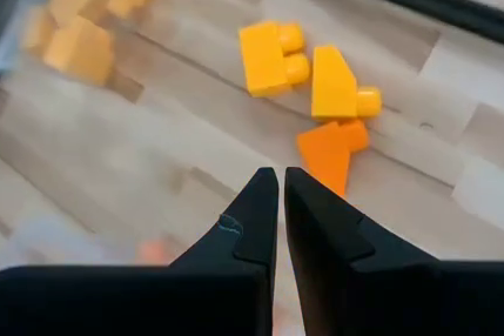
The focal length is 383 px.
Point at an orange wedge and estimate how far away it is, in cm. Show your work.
Pixel: (329, 151)
Opposite edges: (299, 134), (350, 158)
Apparent span = √((350 - 299)² + (158 - 134)²) = 56 px
Physical span ≈ 4.7 cm
Distance = focal length · physical span / apparent span = 383 · 4.7 / 56 = 32.1 cm
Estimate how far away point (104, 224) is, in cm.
41.1
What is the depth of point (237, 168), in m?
0.377
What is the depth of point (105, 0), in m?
0.417
